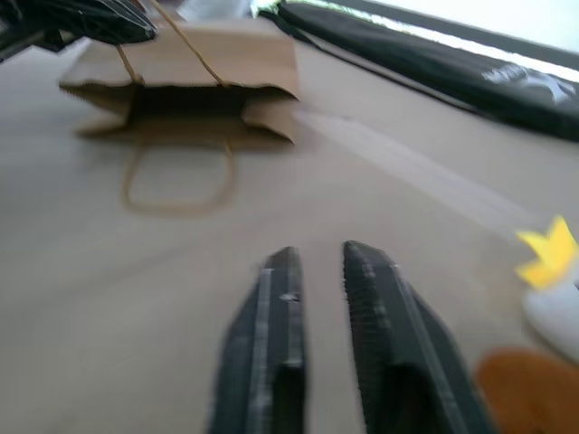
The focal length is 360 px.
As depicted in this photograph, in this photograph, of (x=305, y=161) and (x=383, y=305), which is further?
(x=305, y=161)

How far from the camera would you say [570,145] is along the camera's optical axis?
376mm

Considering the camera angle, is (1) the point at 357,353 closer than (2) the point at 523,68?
Yes

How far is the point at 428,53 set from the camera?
0.50m

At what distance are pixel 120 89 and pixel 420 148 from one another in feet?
0.92

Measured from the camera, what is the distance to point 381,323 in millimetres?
66

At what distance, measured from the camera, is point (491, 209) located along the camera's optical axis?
0.28 m

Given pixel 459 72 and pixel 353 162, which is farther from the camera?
pixel 459 72

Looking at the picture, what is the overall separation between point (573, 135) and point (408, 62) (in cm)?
22.6

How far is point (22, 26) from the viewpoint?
0.712 feet

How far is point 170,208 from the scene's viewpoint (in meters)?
0.26

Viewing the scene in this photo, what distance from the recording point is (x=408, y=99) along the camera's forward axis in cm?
44.4

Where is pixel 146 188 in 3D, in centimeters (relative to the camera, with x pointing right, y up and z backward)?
(-10.5, 2.2, -26.9)

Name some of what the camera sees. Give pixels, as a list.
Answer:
- bag (190, 77)

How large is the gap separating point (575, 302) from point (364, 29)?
538 mm

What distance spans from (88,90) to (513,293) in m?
0.35

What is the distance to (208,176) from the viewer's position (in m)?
0.29

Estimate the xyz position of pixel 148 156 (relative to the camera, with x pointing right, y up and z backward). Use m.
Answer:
(-0.115, 0.051, -0.300)
